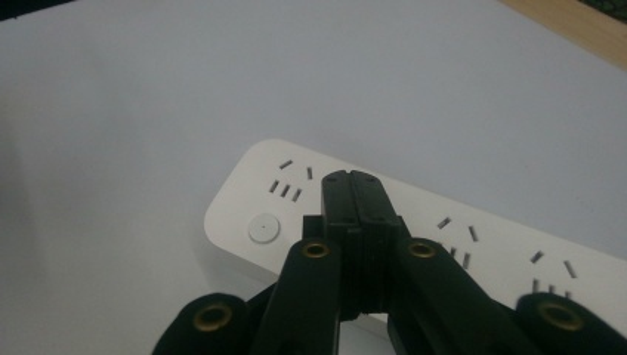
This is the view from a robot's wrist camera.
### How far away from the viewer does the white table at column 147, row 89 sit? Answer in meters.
Roughly 0.247 meters.

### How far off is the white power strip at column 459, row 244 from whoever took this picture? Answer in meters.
It's roughly 0.148 meters from the lens.

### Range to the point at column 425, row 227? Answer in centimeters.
Estimated at 15.3 centimeters.

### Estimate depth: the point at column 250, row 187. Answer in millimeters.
165 millimeters.

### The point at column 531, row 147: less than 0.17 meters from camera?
nope

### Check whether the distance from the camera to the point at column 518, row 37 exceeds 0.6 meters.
nope

